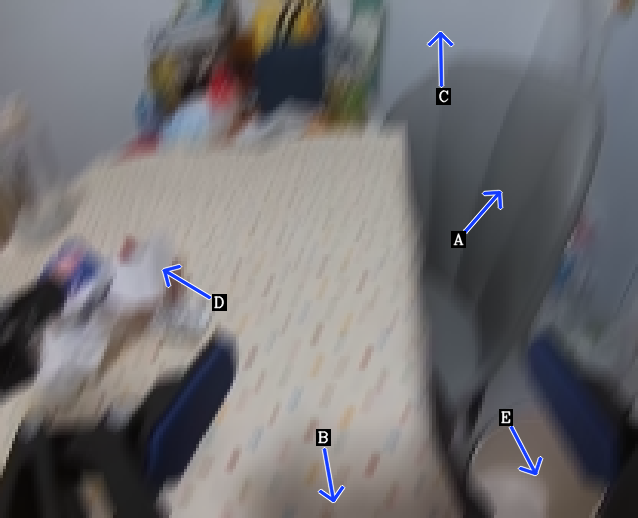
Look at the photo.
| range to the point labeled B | 18.7 centimetres. |
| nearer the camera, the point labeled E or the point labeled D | The point labeled D. |
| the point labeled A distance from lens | 57.5 centimetres. |
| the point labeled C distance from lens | 92.4 centimetres. |
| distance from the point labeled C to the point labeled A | 67.4 centimetres. |
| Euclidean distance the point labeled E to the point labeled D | 76.2 centimetres. |
